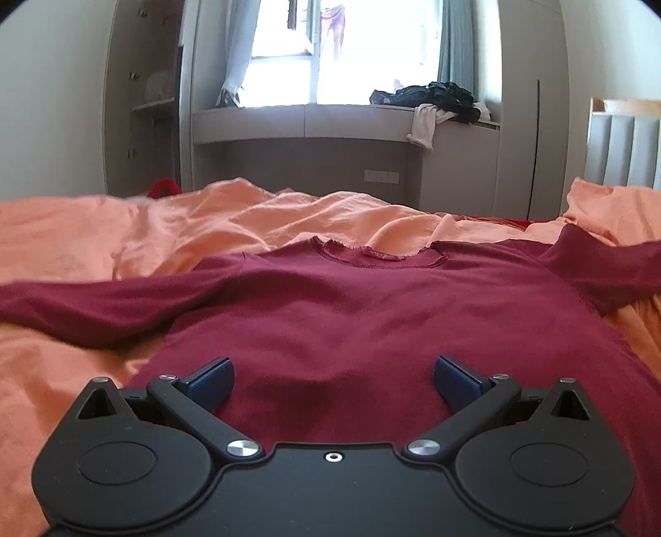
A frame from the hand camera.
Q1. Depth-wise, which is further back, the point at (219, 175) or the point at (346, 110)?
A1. The point at (219, 175), by depth.

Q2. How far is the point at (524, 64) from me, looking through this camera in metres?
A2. Its depth is about 1.27 m.

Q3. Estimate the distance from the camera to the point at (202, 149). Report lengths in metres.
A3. Roughly 1.69 m.

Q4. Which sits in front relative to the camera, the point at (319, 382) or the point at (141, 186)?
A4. The point at (319, 382), I think.

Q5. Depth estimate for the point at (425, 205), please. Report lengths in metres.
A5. 1.69 m.

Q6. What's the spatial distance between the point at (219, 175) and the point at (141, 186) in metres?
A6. That's roughly 0.59 m.

